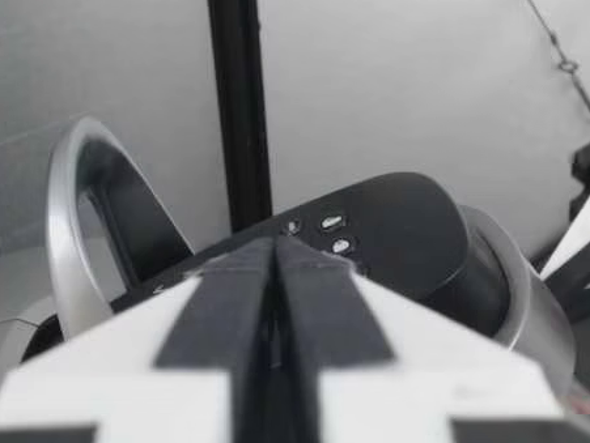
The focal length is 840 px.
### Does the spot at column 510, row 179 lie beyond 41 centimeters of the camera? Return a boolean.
True

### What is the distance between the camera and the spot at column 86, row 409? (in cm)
6.3

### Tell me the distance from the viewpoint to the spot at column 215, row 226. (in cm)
49.1

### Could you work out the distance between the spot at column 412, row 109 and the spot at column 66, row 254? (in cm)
39.7

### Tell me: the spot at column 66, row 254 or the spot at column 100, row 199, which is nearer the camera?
spot at column 66, row 254

